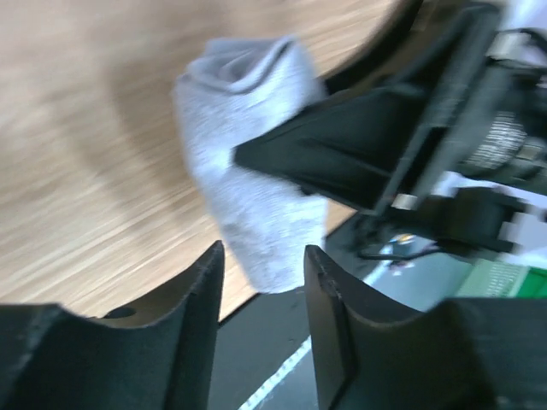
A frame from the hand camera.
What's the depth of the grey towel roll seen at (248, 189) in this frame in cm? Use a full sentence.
In this image, the depth of the grey towel roll seen at (248, 189) is roughly 18.5 cm.
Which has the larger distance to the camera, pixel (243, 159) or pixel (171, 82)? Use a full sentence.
Of pixel (243, 159) and pixel (171, 82), the one with the larger depth is pixel (171, 82).
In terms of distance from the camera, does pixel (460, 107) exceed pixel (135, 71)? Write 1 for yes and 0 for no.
0
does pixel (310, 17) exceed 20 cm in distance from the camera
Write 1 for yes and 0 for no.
1
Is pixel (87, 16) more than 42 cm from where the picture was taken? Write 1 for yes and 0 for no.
0
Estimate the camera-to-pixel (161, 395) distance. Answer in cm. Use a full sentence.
From the lens, pixel (161, 395) is about 6.6 cm away.
